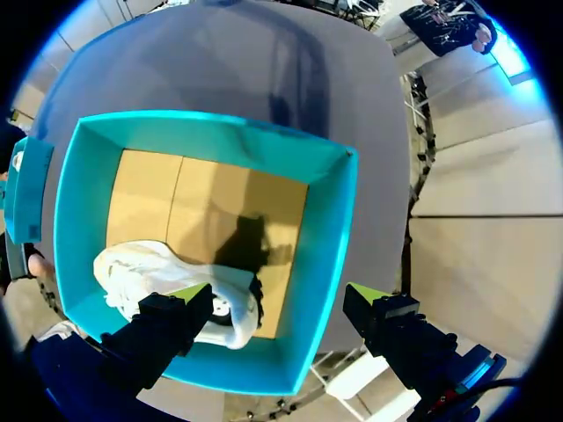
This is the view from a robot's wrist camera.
Prompt: Next: depth of the point at 420,139 minus depth of the point at 201,150. Measure in centimetres.
Response: Roughly 106.6 cm

Prompt: does the camera sit more than 10 cm from the point at 301,167
Response: Yes

Prompt: Give the depth of the point at 158,233 relative to the camera. Measure in centimetres.
Response: Roughly 26.0 cm

Prompt: I need to know which of the point at 351,232 and the point at 422,289 is farther from the camera.
Response: The point at 422,289

Prompt: Determine the distance from the point at 158,233 to the point at 388,250. Measure in centimetres.
Response: Roughly 42.8 cm

Prompt: Please report the distance between the lens and the point at 388,250. Measure in centimetres.
Response: Roughly 32.8 cm

Prompt: How far does the point at 422,289 sit from the point at 201,150, in centimetres?
Response: Roughly 151.2 cm

